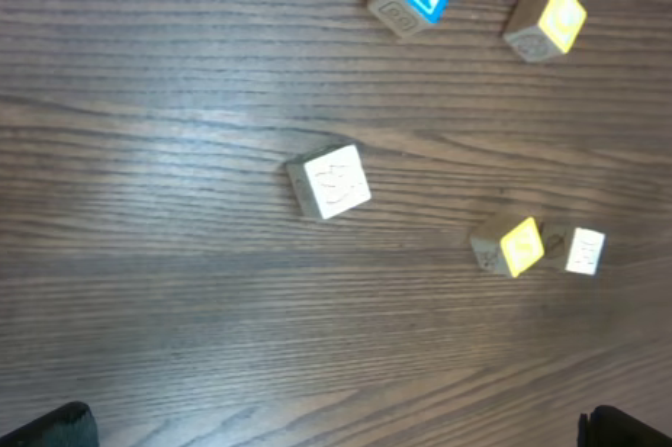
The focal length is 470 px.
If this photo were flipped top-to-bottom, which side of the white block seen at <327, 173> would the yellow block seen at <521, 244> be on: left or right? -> right
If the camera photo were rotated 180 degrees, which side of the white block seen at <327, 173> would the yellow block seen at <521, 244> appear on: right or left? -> left
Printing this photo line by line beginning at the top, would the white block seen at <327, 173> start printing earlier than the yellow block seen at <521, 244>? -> yes
